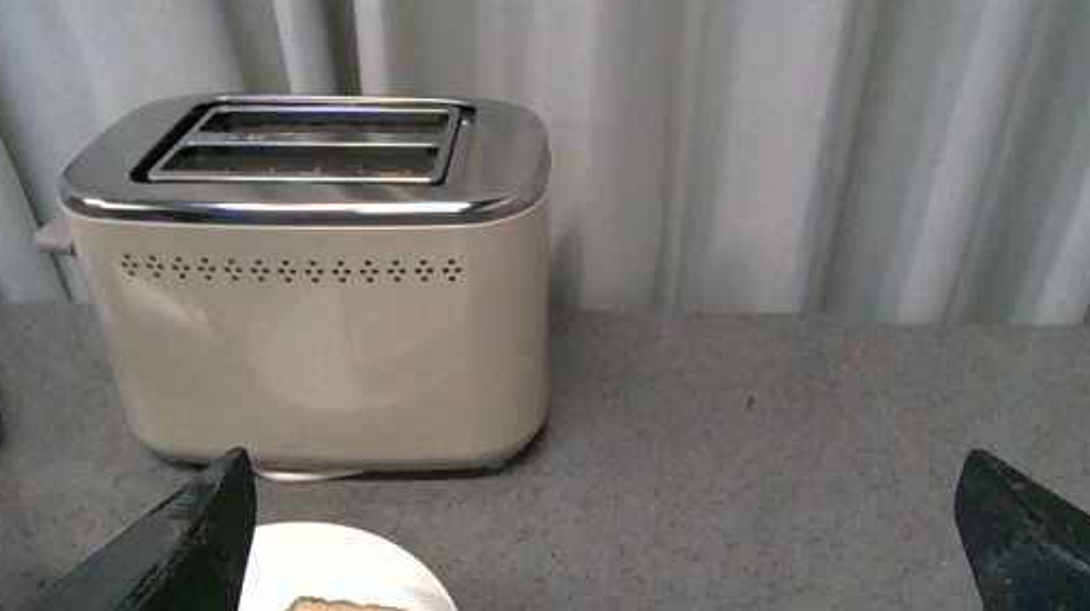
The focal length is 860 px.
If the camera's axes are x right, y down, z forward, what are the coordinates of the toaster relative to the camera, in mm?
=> (-101, 7, 424)
